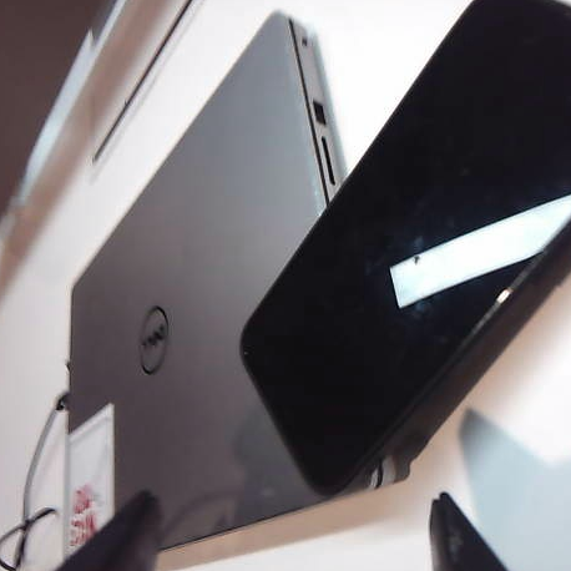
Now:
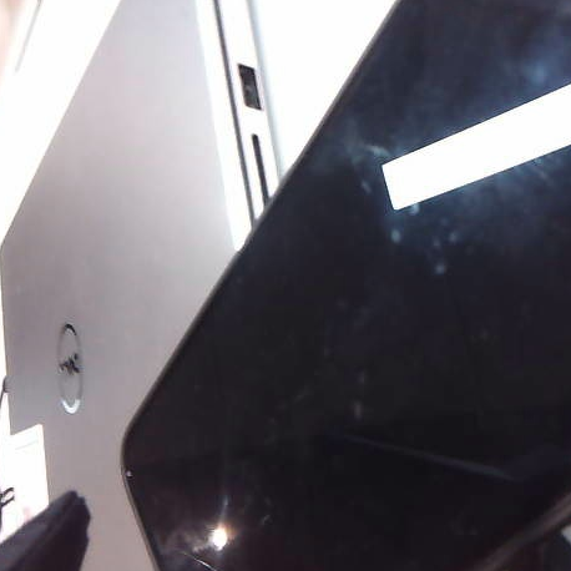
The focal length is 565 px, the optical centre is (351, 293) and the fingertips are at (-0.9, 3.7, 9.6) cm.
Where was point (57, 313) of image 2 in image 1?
[144, 304]
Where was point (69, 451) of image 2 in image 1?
[144, 408]
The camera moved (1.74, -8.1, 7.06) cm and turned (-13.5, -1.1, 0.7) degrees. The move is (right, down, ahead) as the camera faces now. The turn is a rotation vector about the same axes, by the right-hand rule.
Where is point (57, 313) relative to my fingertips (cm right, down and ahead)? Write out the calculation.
In image 1: (144, 304)
Lens distortion: small
With the camera's turn undone = (144, 304) rotated by (13.5, 1.1, -0.7) degrees = (151, 172)
Shift in y = 172 - 313 = -141 px
Pixels from centre = 172 - 293 = -121 px
Depth = (focal length * move down - pixels from centre * move ahead) / shift = (565 * (-8.1) - (-121) * 7.06) / (-141) = (-4576.5 - (-854.26)) / (-141) = -3722.24 / (-141) = 26.4 cm
Right of the camera ~ -13.5 cm
Down from the camera ~ 0.9 cm
From the fingertips = (right, down, depth) - fingertips = (-13.5, 0.9, 26.4) - (-0.9, 3.7, 9.6) = (-12.6, -2.8, 16.8) cm
Between the fingers? no
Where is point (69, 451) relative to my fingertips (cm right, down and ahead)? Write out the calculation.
In image 1: (144, 408)
Lens distortion: small
With the camera's turn undone = (144, 408) rotated by (13.5, 1.1, -0.7) degrees = (161, 275)
Shift in y = 275 - 451 = -176 px
Pixels from centre = 275 - 293 = -18 px
Depth = (focal length * move down - pixels from centre * move ahead) / shift = (565 * (-8.1) - (-18) * 7.06) / (-176) = (-4576.5 - (-127.08)) / (-176) = -4449.42 / (-176) = 25.3 cm
Right of the camera = (x - centre x) * depth / focal length = (69 - 351) * 25.3 / 565 = -12.6 cm
Down from the camera = (y - centre y) * depth / focal length = (451 - 293) * 25.3 / 565 = 7.1 cm
From the fingertips = (right, down, depth) - fingertips = (-12.6, 7.1, 25.3) - (-0.9, 3.7, 9.6) = (-11.7, 3.4, 15.7) cm
Between the fingers? no
